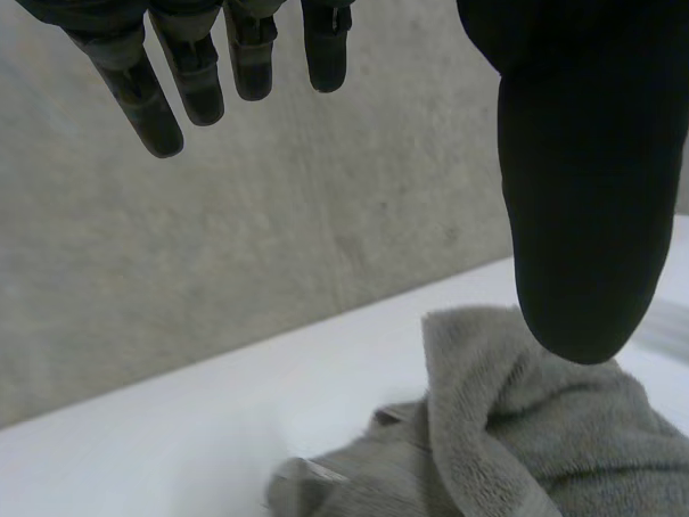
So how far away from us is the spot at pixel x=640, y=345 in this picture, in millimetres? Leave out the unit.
456
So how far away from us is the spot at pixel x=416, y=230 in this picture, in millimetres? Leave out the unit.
732
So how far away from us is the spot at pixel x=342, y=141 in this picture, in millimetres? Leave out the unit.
663
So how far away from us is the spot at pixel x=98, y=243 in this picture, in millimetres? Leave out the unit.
580
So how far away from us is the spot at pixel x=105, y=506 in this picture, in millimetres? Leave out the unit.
393
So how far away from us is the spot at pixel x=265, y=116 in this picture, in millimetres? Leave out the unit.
619
